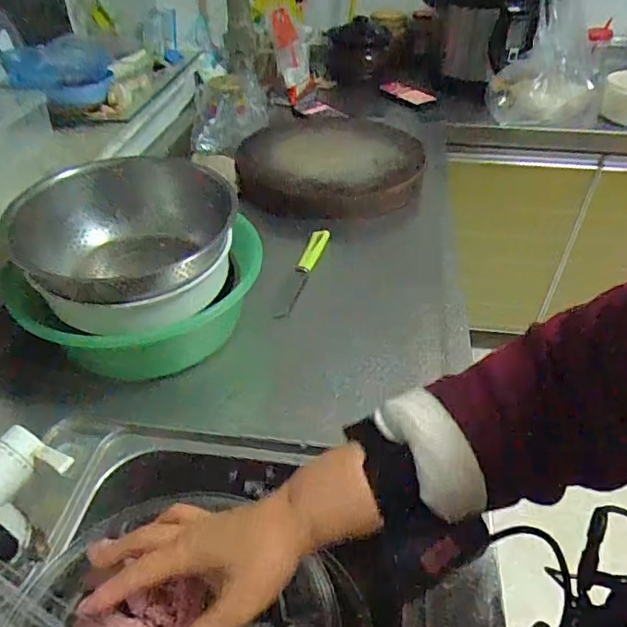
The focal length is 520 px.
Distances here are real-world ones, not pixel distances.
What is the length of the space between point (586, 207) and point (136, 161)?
1.057m

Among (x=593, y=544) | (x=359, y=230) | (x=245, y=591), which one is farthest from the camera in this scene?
(x=359, y=230)

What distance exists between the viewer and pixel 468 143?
1.108 m

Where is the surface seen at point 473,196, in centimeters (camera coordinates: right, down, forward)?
(38.3, -27.9, 123.2)

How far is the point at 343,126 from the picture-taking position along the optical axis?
3.327 ft

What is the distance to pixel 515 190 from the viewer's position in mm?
1244

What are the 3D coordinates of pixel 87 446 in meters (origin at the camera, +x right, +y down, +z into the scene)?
(-0.232, 0.137, 0.528)

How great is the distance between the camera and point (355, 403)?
55.6cm

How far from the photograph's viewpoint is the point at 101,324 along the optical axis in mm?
538

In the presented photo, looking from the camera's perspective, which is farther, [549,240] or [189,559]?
[549,240]

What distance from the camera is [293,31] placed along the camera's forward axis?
1287 mm

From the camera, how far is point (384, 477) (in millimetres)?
320

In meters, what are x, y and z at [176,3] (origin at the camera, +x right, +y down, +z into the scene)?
(-0.297, -0.673, 1.116)

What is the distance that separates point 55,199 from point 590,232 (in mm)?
1187

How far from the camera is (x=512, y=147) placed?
112.9 centimetres

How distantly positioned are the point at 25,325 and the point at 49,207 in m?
0.146

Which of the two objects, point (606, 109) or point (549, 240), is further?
point (549, 240)

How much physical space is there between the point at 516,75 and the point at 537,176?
260 millimetres

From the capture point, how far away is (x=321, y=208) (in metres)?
0.816

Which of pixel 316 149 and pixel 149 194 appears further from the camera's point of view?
pixel 316 149

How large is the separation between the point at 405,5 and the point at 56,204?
92.2cm

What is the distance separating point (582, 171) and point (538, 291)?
1.357ft

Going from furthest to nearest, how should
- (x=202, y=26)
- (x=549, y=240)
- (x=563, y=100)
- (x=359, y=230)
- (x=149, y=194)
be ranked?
1. (x=549, y=240)
2. (x=202, y=26)
3. (x=563, y=100)
4. (x=359, y=230)
5. (x=149, y=194)
